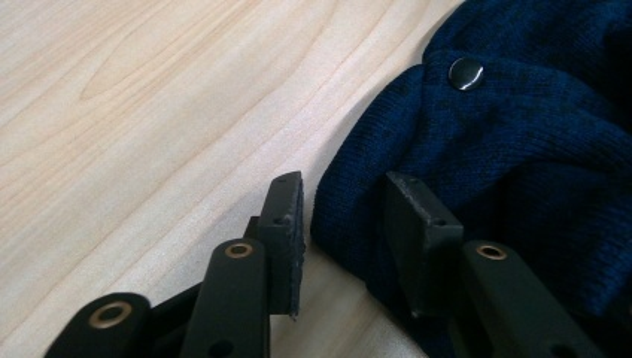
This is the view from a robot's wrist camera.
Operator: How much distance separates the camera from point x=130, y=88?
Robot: That's 13.1 centimeters.
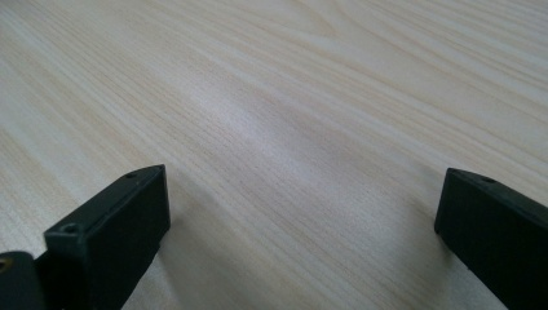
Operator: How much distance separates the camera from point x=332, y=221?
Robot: That's 10.0 centimeters.
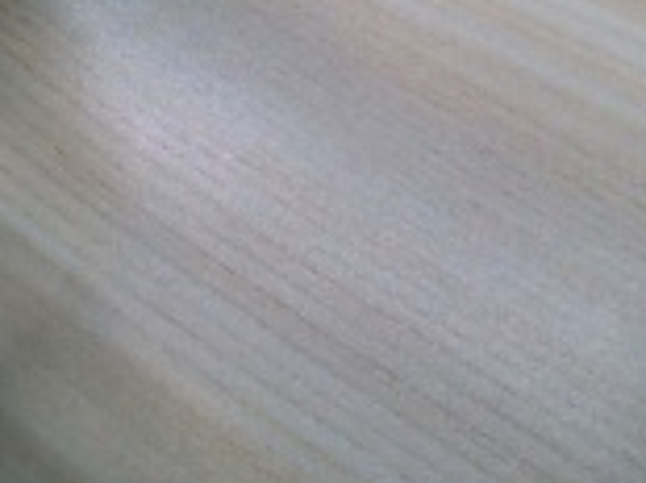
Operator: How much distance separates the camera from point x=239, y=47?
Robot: That's 11.9 centimeters.
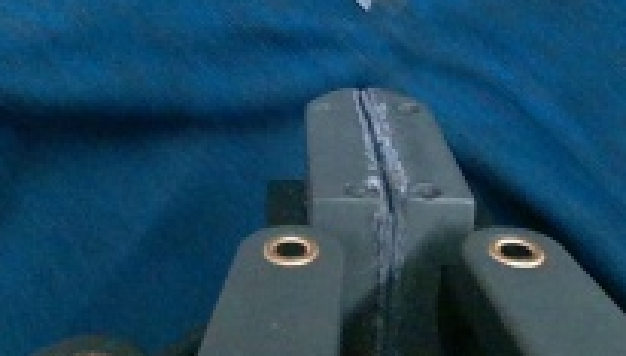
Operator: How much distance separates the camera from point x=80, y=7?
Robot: That's 14.8 centimeters.
